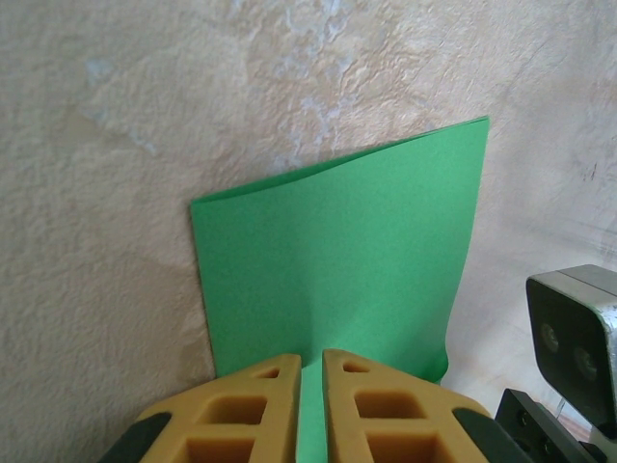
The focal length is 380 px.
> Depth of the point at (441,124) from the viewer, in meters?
About 0.099 meters.
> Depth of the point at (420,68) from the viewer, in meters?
About 0.086 meters.
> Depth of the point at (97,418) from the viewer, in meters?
About 0.062 meters.
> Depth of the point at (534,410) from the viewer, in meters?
About 0.150 meters.
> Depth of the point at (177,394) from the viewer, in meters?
About 0.071 meters.
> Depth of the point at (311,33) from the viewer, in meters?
About 0.064 meters.
